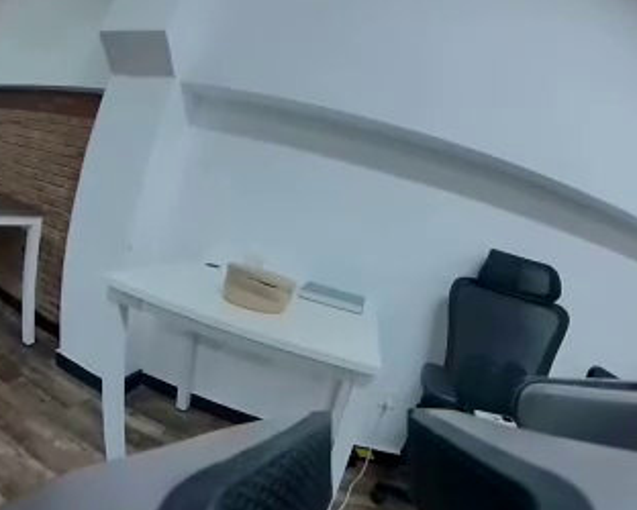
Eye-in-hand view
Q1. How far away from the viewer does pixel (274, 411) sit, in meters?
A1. 1.371 meters

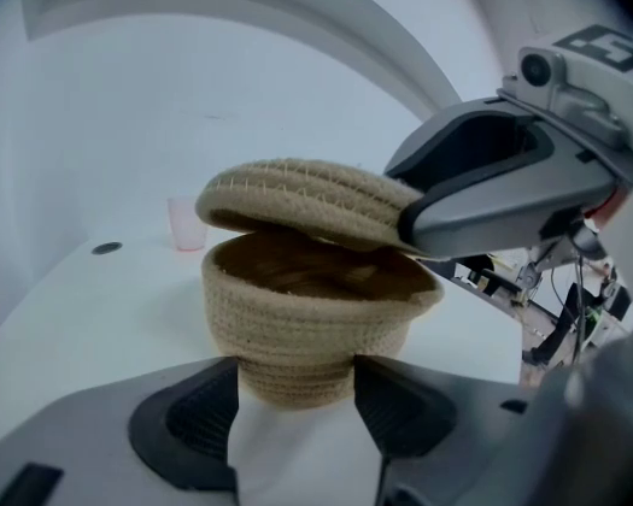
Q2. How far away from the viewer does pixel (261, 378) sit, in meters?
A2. 0.091 meters

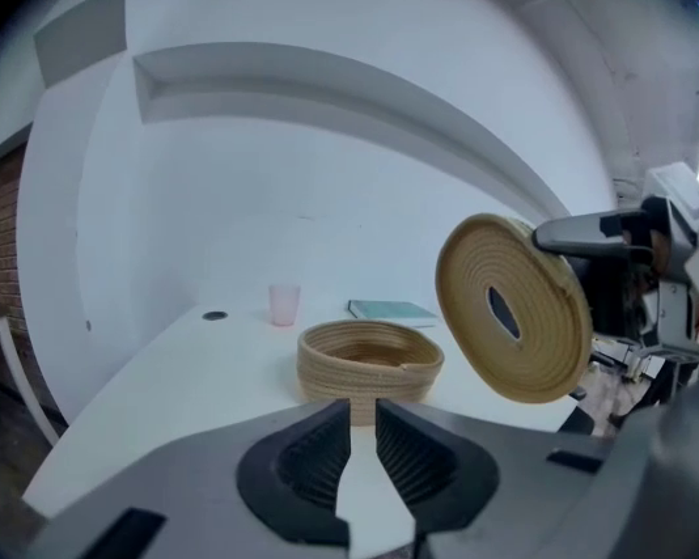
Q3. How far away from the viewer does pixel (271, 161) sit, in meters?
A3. 0.516 meters

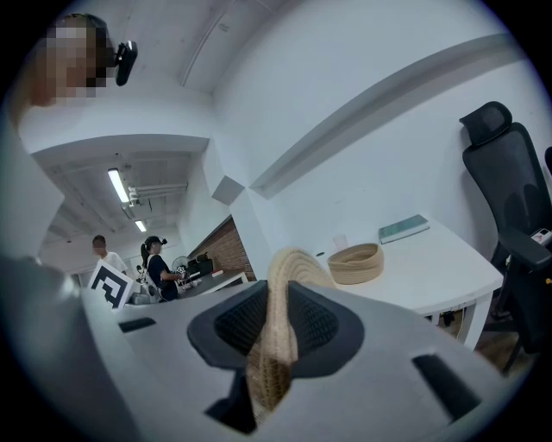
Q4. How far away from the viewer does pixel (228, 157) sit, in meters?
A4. 1.090 meters

